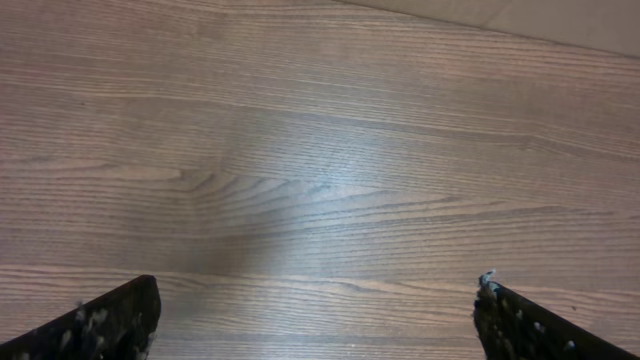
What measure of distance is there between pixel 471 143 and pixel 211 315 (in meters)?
0.418

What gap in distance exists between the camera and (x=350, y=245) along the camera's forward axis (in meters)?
0.427

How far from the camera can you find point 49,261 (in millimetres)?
367

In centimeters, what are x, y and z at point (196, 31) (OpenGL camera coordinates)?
(-16.0, 19.1, -41.4)

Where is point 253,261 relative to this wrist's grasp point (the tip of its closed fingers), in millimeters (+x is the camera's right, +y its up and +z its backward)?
(-83, -67, -309)

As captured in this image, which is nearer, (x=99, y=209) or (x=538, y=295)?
(x=99, y=209)

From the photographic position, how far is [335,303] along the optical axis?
417 millimetres

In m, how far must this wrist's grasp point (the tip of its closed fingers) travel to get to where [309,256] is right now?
0.328

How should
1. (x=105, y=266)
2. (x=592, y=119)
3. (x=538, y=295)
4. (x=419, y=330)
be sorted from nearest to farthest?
(x=105, y=266) → (x=419, y=330) → (x=538, y=295) → (x=592, y=119)

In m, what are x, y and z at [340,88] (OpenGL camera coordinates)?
(0.026, 0.125, -0.441)

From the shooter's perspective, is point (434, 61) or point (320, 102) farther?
point (434, 61)

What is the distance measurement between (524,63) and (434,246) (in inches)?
12.38

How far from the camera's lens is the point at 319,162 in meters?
0.428

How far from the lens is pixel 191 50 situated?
412 mm

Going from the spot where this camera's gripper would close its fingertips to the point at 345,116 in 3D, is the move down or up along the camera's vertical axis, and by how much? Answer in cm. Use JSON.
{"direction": "up", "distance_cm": 12.0}

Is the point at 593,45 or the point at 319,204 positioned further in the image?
the point at 593,45

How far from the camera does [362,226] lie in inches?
16.97

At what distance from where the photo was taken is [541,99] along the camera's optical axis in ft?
1.614

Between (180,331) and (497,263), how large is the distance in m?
0.430

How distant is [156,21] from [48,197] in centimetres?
24.8

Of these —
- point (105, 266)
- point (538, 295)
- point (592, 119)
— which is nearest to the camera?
point (105, 266)

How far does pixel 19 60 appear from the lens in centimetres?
37.8

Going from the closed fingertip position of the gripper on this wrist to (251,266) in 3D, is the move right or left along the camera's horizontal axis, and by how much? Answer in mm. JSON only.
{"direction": "left", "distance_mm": 86}

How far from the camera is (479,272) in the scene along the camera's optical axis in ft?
1.488

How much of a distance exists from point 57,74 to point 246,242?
30.2 centimetres

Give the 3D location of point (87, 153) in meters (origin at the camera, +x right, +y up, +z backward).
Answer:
(-0.277, 0.032, -0.382)
